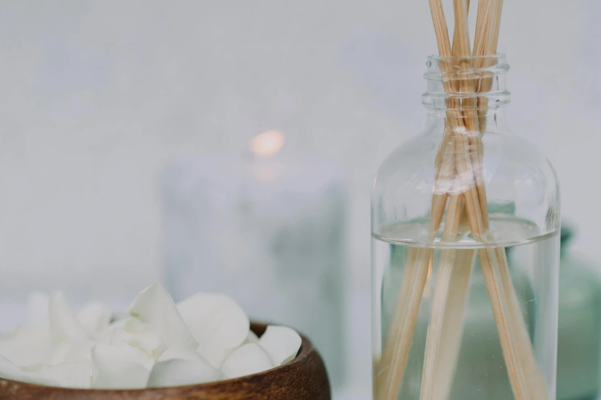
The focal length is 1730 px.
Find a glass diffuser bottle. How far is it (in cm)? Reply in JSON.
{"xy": [467, 297], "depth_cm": 54.6}
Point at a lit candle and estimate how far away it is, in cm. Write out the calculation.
Location: (261, 238)
Opposite edges: (183, 160), (345, 369)
Span in the image = √((345 − 183)² + (369 − 160)²) = 264 px
True span ≈ 10.0 cm
Distance = focal length × true span / span in the image = 1730 × 10.0 / 264 = 65.5 cm
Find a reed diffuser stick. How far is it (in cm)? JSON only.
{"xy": [455, 121], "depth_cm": 54.2}
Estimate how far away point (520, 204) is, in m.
0.552
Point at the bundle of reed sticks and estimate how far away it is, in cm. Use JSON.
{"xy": [464, 141], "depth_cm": 54.0}
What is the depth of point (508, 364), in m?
0.545
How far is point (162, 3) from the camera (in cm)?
85.3
